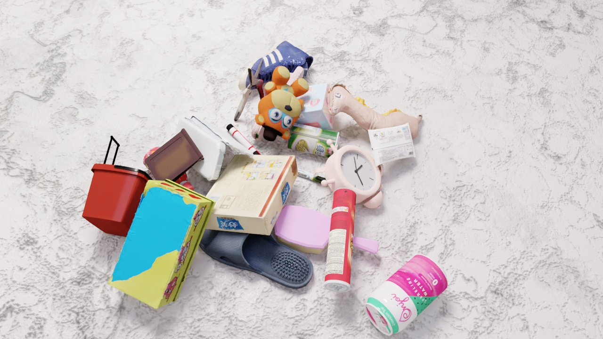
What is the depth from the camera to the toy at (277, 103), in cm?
102.5
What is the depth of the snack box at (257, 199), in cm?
93.6
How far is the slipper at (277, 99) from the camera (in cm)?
112.2
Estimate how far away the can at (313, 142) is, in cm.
107.2
